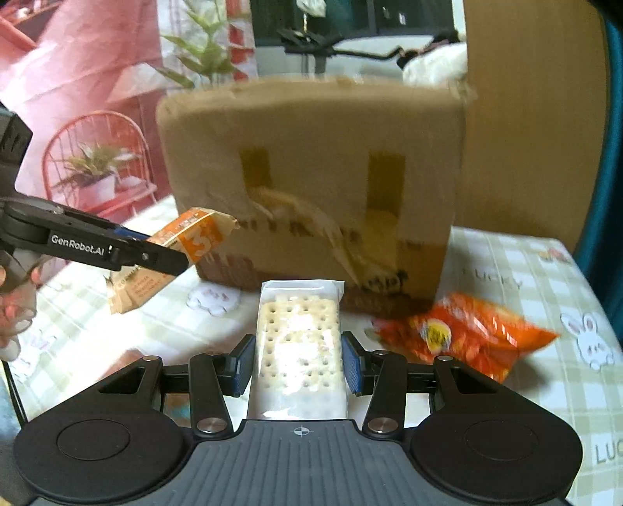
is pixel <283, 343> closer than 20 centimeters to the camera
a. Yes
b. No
a.
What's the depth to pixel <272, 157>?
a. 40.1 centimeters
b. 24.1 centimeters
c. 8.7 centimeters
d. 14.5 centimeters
b.
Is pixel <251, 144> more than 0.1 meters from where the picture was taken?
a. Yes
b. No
a.
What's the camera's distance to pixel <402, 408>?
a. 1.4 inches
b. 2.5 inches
b.
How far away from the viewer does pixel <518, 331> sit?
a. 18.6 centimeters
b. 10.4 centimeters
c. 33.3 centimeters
a.
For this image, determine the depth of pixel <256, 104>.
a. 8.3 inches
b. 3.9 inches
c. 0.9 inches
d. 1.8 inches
a.
